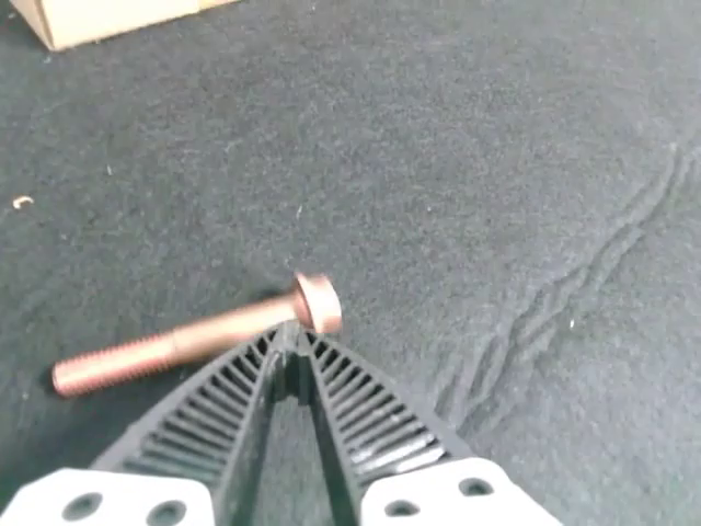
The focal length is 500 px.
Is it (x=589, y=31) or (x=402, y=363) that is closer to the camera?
(x=402, y=363)

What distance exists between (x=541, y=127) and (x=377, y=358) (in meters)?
0.150

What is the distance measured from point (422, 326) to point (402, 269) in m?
0.024

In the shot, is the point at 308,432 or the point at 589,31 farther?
the point at 589,31

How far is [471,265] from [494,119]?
8.6 centimetres

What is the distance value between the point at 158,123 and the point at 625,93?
242mm

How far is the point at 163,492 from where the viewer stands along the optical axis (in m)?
0.070

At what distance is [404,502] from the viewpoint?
70mm

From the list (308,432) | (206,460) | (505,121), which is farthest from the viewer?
(505,121)

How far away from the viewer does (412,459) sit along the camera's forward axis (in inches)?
3.13

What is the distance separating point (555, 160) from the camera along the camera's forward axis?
0.778 feet

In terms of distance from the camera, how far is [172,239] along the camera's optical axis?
18.5 centimetres

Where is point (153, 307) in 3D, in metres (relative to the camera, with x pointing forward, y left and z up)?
(0.170, 0.063, -0.018)

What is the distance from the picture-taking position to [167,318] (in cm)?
16.8

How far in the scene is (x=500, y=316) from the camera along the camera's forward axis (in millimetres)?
191

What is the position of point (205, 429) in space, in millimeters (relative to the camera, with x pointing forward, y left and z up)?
(88, 23, -30)

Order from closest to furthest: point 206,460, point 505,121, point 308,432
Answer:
point 206,460 < point 308,432 < point 505,121

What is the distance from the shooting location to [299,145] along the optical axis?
21.7 centimetres

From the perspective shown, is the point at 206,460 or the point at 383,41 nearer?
the point at 206,460

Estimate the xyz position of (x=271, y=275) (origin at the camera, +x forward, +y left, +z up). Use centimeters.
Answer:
(18.3, 2.5, -0.7)

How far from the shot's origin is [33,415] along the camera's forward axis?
149 mm

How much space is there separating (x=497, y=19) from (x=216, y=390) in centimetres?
27.4

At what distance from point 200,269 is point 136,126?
0.073m
